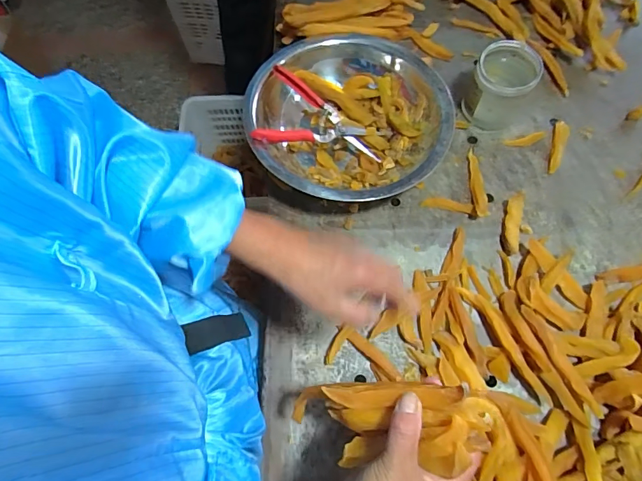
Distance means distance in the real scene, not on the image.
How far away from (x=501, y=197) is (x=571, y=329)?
0.193 m

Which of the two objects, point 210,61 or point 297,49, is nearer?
point 297,49

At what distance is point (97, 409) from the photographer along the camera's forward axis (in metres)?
0.187

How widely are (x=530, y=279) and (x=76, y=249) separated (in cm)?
48.4

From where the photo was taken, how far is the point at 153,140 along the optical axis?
315 mm

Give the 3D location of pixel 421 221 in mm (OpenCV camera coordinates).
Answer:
(138, -26, 589)

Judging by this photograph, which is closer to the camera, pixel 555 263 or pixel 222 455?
pixel 222 455

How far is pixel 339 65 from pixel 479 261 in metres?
0.342

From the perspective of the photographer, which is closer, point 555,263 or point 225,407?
point 225,407

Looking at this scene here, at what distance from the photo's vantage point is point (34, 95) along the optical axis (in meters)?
0.248

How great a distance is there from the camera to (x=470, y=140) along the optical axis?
2.108ft

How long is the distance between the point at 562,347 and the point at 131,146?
50.1 centimetres

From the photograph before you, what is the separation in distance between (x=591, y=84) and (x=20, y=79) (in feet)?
2.449

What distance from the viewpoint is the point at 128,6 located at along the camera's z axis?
1769 mm

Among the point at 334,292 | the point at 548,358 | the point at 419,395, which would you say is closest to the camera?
the point at 419,395

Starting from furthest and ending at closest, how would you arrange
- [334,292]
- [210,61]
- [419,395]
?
[210,61], [334,292], [419,395]

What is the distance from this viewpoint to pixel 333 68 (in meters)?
0.631

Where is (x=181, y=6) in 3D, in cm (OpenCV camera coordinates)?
(-46.9, -79.1, 143.9)

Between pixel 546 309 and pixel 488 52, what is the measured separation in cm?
35.8

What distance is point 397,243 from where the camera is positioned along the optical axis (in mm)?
580

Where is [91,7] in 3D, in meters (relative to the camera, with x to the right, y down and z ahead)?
(-0.969, -0.982, 1.801)

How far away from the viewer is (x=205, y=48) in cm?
157.9

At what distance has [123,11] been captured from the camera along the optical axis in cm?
176.3
